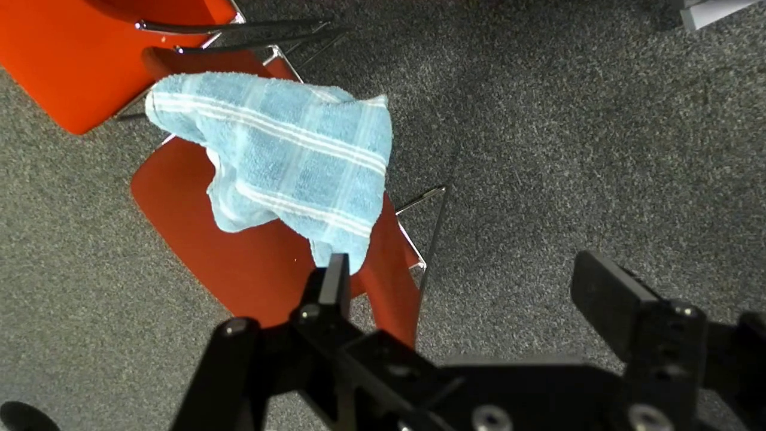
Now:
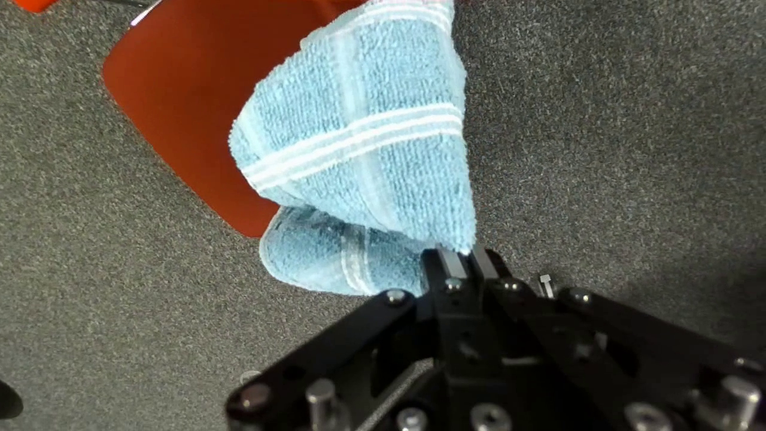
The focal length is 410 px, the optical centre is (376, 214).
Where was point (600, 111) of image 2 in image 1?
[625, 207]
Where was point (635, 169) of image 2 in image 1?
[666, 265]
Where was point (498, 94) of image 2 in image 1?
[516, 186]
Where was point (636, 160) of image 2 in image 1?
[667, 256]
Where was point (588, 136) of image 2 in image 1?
[612, 230]
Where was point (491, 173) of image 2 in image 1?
[510, 260]
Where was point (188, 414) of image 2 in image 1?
out of view
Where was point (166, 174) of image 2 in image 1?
hidden
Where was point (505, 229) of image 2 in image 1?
[525, 315]
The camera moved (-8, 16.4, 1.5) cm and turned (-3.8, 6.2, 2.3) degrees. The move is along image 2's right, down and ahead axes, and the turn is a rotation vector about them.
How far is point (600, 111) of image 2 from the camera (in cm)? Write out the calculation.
Same point in image 1: (625, 207)
Lens distortion: small
With the camera's turn undone = (625, 207) rotated by (3.8, -6.2, -2.3) degrees = (568, 172)
Disparity in y = 172 - 111 = 61 px
Pixels from centre = 172 - 214 = -42 px
Depth = (focal length · move down - pixels from centre · move ahead) / disparity = (410 · 16.4 - (-42) · 1.5) / 61 = (6724 - (-63)) / 61 = 6787 / 61 = 111.3 cm
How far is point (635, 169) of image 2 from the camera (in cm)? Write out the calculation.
Same point in image 1: (666, 265)
Lens distortion: small
With the camera's turn undone = (666, 265) rotated by (3.8, -6.2, -2.3) degrees = (604, 225)
Disparity in y = 225 - 169 = 56 px
Pixels from centre = 225 - 214 = 11 px
Depth = (focal length · move down - pixels from centre · move ahead) / disparity = (410 · 16.4 - 11 · 1.5) / 56 = (6724 - 16.5) / 56 = 6707.5 / 56 = 119.8 cm
